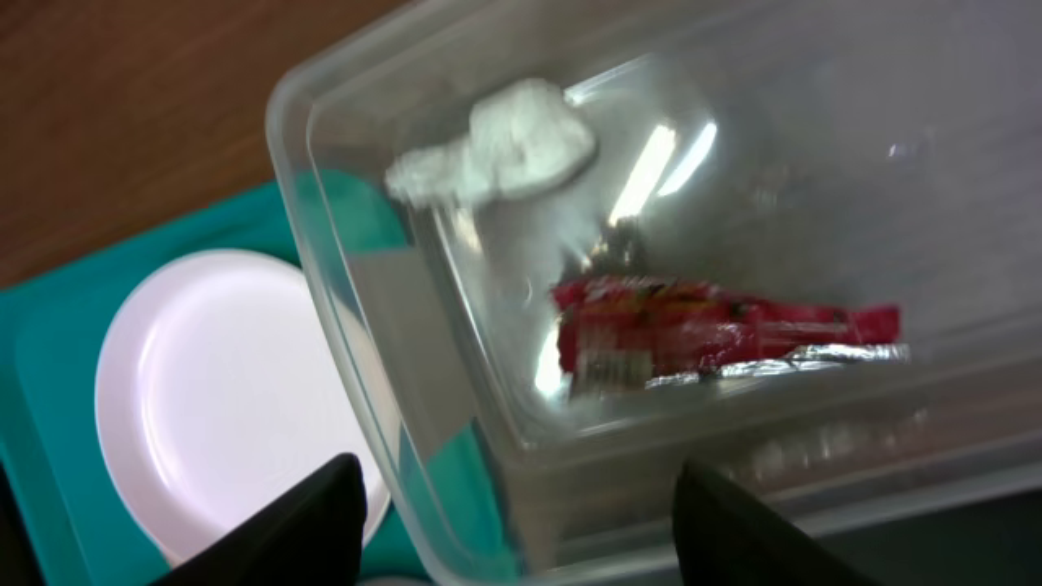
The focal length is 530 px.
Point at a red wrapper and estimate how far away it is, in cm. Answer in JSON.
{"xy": [648, 327], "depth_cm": 23.9}
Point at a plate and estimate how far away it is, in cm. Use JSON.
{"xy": [225, 415], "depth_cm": 30.1}
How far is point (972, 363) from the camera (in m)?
0.226
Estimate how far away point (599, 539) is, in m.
0.269
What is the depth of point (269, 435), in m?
0.297
